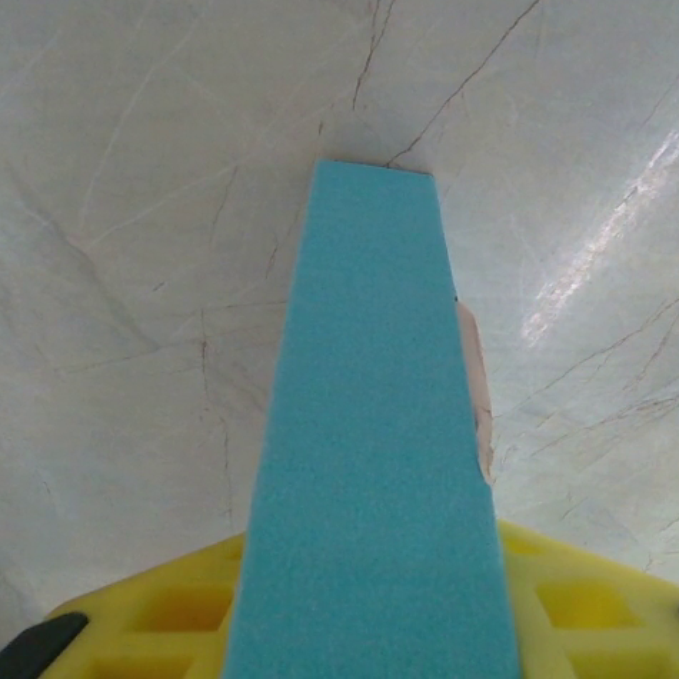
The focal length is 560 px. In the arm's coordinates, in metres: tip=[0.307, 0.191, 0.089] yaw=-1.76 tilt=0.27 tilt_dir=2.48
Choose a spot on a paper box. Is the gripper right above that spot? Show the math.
Paper box: pixel (378, 563)
Where the gripper would land: (412, 283)
Error right in the image ≈ 0.002 m
Error up in the image ≈ 0.030 m, after correcting for the viewing angle (in raw pixels, the point is below the landing spot)
Image right, in the arm's axes = (cos(yaw), sin(yaw)) = (cos(-1.76), sin(-1.76)) = (-0.188, -0.982)
Image up, in the arm's axes = (-sin(yaw), cos(yaw)) = (0.982, -0.188)
Move = error right × image right + error up × image up = 0.002 × (-0.188, -0.982) + 0.030 × (0.982, -0.188) = (0.029, -0.008) m
Target = tip + move = (0.307, 0.191) + (0.029, -0.008) = (0.336, 0.183) m
Distance to move = √(0.029² + (-0.008)²) = 0.030 m
Lined up (within 0.02 m)? 0.030 ≥ 0.02, so no
